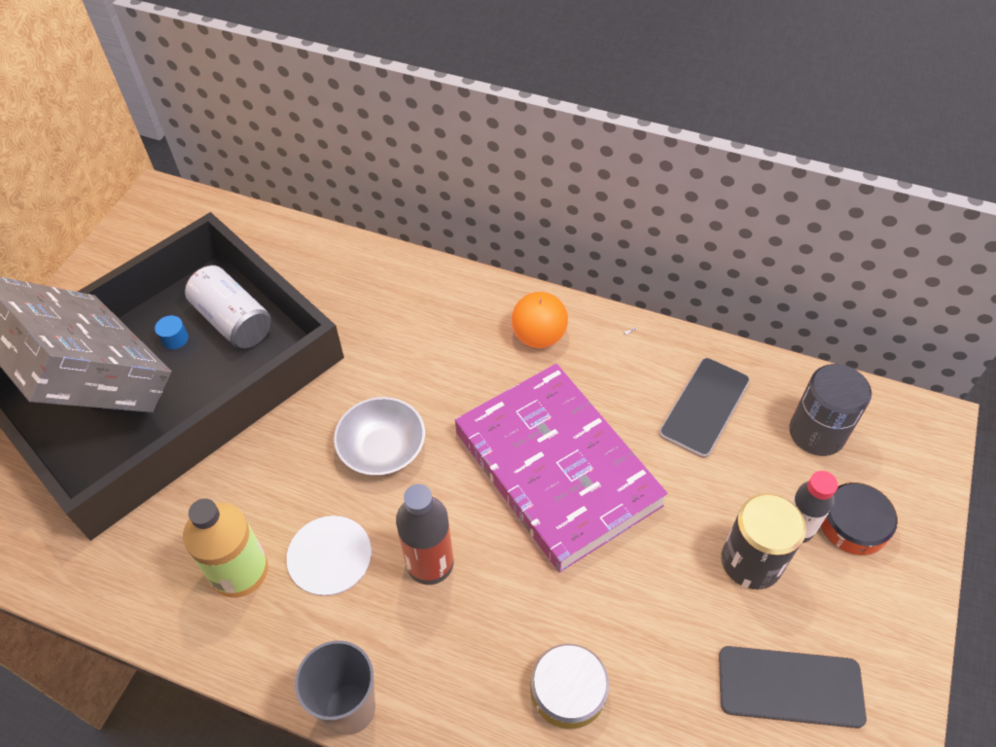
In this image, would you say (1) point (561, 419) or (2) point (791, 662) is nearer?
(2) point (791, 662)

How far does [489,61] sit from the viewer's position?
10.403 feet

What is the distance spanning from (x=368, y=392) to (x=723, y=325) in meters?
0.562

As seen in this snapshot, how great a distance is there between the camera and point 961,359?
4.183 ft

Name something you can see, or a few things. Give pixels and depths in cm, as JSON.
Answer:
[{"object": "book", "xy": [559, 466], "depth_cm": 113.0}]

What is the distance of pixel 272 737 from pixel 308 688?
106.7 cm

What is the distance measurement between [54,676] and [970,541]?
78.01 inches

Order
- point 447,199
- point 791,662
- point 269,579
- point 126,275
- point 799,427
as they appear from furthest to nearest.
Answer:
point 447,199 > point 126,275 > point 799,427 > point 269,579 > point 791,662

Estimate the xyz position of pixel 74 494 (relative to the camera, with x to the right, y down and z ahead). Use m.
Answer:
(-0.540, 0.154, 1.151)

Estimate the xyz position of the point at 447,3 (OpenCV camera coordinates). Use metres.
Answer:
(-0.187, -1.384, 3.377)

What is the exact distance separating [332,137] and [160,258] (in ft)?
1.049

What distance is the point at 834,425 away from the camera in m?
1.108

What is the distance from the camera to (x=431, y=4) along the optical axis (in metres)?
3.375

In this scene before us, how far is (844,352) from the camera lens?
135.1cm

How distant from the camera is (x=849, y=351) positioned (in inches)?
52.98

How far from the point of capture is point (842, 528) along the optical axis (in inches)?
42.34

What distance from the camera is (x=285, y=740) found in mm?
1872

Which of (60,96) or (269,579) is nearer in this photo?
(269,579)
